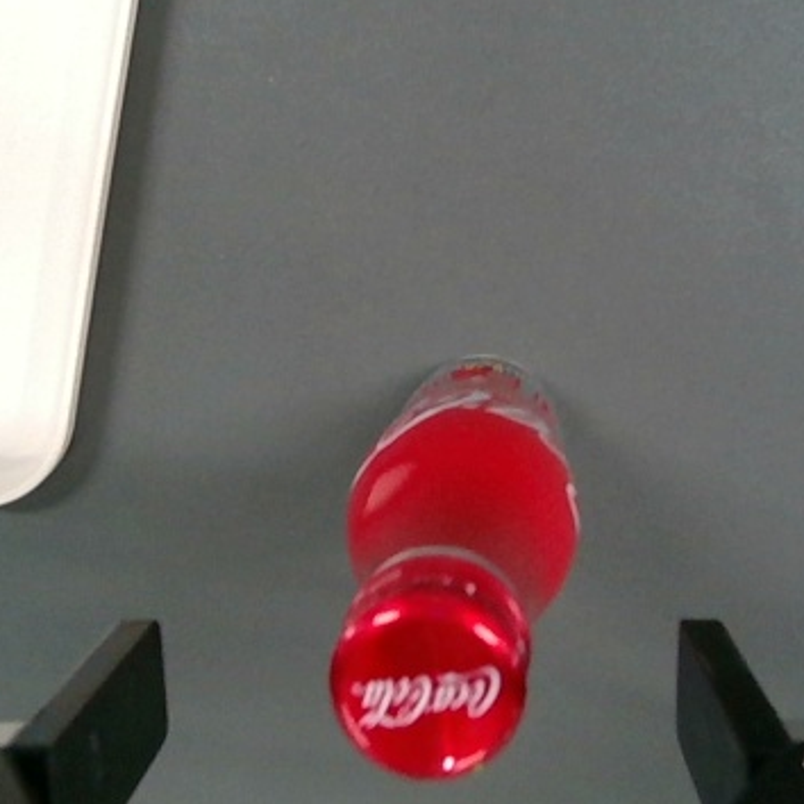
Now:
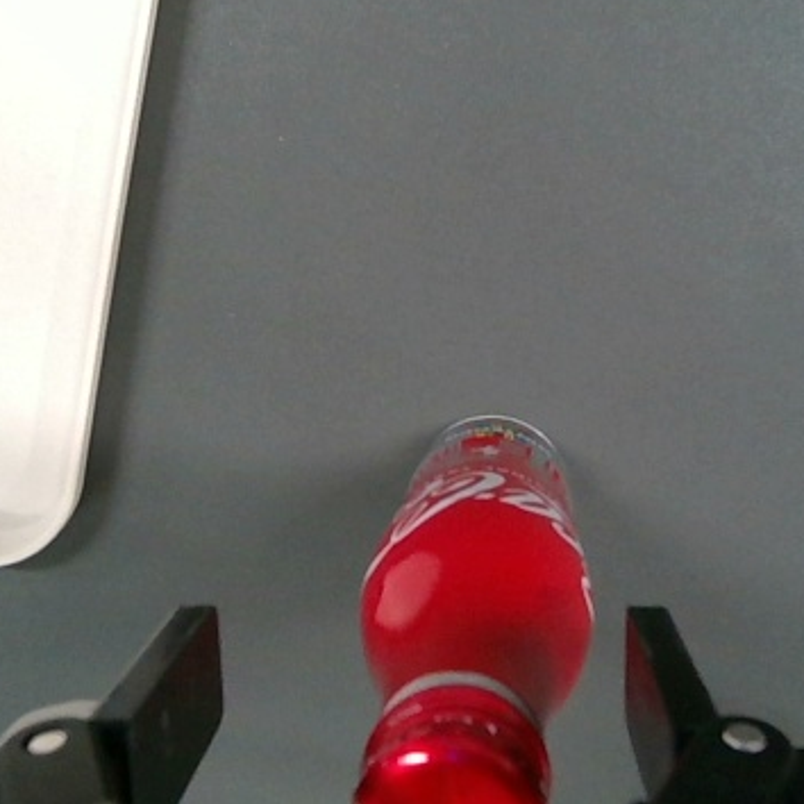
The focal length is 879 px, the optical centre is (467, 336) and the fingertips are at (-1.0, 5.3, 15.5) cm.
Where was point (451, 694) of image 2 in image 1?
[433, 561]
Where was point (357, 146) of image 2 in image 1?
[347, 85]
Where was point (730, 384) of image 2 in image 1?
[719, 324]
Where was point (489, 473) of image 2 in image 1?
[476, 391]
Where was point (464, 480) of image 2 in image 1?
[450, 396]
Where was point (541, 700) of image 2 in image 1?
[525, 586]
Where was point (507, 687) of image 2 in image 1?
[490, 561]
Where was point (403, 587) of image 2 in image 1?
[389, 481]
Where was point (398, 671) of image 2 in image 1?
[382, 551]
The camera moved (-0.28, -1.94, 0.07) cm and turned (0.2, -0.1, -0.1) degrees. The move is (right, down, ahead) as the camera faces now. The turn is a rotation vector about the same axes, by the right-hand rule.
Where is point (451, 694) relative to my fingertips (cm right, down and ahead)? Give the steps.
Same point in image 1: (433, 561)
Lens distortion: small
Corrected for the turn = (433, 561) rotated by (-0.2, 0.1, 0.1) degrees = (434, 564)
Shift in y = 564 − 694 = -130 px
Pixels from centre = 564 − 336 = 228 px
Depth = (focal length × move down − pixels from centre × move ahead) ÷ shift = (879 × (-1.94) − 228 × 0.07) ÷ (-130) = (-1705.26 − 15.96) ÷ (-130) = -1721.22 ÷ (-130) = 13.2 cm
Right of the camera = (x − centre x) × depth ÷ focal length = (451 − 467) × 13.2 ÷ 879 = -0.2 cm
Down from the camera = (y − centre y) × depth ÷ focal length = (694 − 336) × 13.2 ÷ 879 = 5.4 cm
Offset = (right, down, depth) − fingertips = (-0.2, 5.4, 13.2) − (-1.0, 5.3, 15.5) = (0.8, 0.1, -2.3) cm
Between the fingers? yes
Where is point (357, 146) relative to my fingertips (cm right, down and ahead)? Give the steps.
Same point in image 1: (347, 85)
Lens distortion: small
Corrected for the turn = (347, 85) rotated by (-0.2, 0.1, 0.1) degrees = (349, 88)
Shift in y = 88 − 146 = -58 px
Pixels from centre = 88 − 336 = -248 px
Depth = (focal length × move down − pixels from centre × move ahead) ÷ shift = (879 × (-1.94) − (-248) × 0.07) ÷ (-58) = (-1705.26 − (-17.36)) ÷ (-58) = -1687.9 ÷ (-58) = 29.1 cm
Right of the camera = (x − centre x) × depth ÷ focal length = (357 − 467) × 29.1 ÷ 879 = -3.6 cm
Down from the camera = (y − centre y) × depth ÷ focal length = (146 − 336) × 29.1 ÷ 879 = -6.3 cm
Offset = (right, down, depth) − fingertips = (-3.6, -6.3, 29.1) − (-1.0, 5.3, 15.5) = (-2.6, -11.6, 13.6) cm
Between the fingers? no
